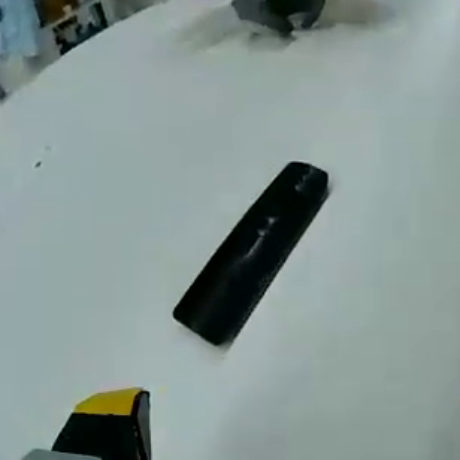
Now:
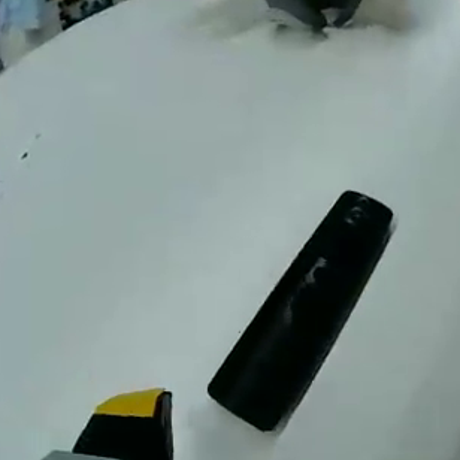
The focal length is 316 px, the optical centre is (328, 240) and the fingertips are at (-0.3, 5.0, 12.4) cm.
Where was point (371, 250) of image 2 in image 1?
[313, 208]
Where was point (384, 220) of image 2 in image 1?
[323, 182]
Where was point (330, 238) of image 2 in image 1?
[279, 201]
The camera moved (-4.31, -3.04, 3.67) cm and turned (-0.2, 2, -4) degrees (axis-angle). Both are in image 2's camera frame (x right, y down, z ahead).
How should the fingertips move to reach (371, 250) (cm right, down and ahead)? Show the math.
In image 1: (313, 208)
Lens distortion: small
Without the rotation = (313, 208) rotated by (0.2, -2, 4) degrees = (304, 205)
Parallax in x = 304 - 371 = -67 px
Pixels from centre = 304 - 328 = -24 px
Depth = (focal length * move right - pixels from centre * move ahead) / parallax = (316 * (-4.31) - (-24) * 3.67) / (-67) = (-1361.96 - (-88.08)) / (-67) = -1273.88 / (-67) = 19.0 cm
Right of the camera = (x - centre x) * depth / focal length = (371 - 328) * 19.0 / 316 = 2.6 cm
Down from the camera = (y - centre y) * depth / focal length = (250 - 240) * 19.0 / 316 = 0.6 cm
Offset = (right, down, depth) - fingertips = (2.6, 0.6, 19.0) - (-0.3, 5.0, 12.4) = (2.9, -4.4, 6.6) cm
Would closing now pinch that exact spot? no
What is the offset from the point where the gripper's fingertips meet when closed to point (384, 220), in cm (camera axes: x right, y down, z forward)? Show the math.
In image 1: (323, 182)
Lens distortion: small
Without the rotation = (323, 182) rotated by (0.2, -2, 4) degrees = (316, 180)
Parallax in x = 316 - 384 = -68 px
Pixels from centre = 316 - 328 = -12 px
Depth = (focal length * move right - pixels from centre * move ahead) / parallax = (316 * (-4.31) - (-12) * 3.67) / (-68) = (-1361.96 - (-44.04)) / (-68) = -1317.92 / (-68) = 19.4 cm
Right of the camera = (x - centre x) * depth / focal length = (384 - 328) * 19.4 / 316 = 3.4 cm
Down from the camera = (y - centre y) * depth / focal length = (220 - 240) * 19.4 / 316 = -1.2 cm
Offset = (right, down, depth) - fingertips = (3.4, -1.2, 19.4) - (-0.3, 5.0, 12.4) = (3.7, -6.2, 7.0) cm
Would closing now pinch that exact spot? no
